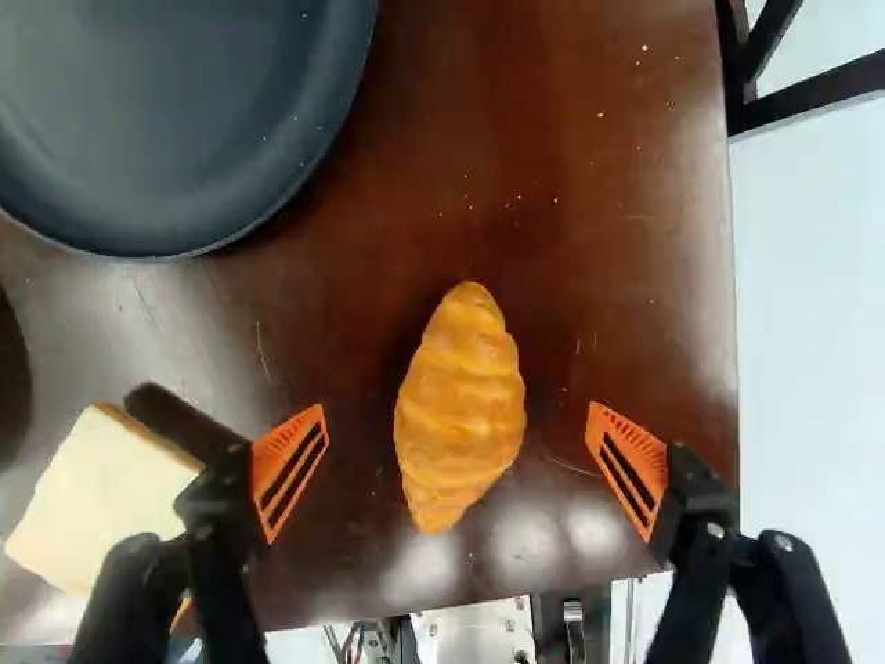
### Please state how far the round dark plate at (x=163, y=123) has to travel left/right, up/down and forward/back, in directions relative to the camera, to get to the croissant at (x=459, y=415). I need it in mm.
right: 143 mm, down: 139 mm and back: 5 mm

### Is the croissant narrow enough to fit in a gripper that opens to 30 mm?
no

